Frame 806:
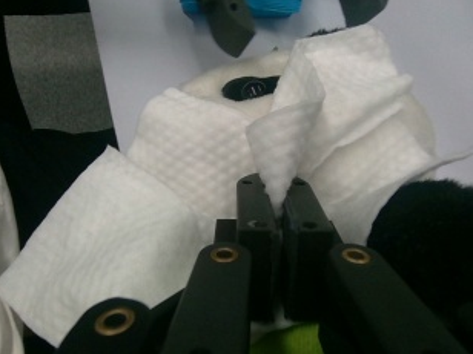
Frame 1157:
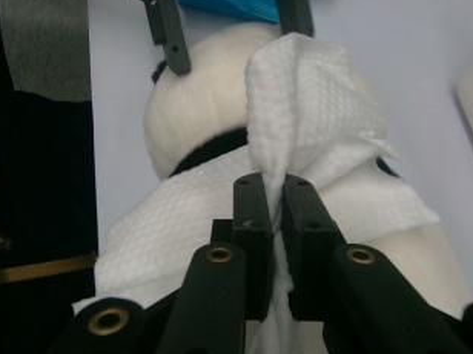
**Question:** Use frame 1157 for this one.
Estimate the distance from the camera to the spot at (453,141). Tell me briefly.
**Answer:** 0.300 metres from the camera.

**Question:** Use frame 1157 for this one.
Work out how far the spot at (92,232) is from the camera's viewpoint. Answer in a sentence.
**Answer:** It's roughly 0.311 metres from the lens.

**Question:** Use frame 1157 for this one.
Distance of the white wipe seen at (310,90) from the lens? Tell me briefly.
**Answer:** Around 0.148 metres.

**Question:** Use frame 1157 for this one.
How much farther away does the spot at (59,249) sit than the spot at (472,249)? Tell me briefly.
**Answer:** by 0.048 metres

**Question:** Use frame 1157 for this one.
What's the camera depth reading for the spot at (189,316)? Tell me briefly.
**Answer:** Around 0.054 metres.

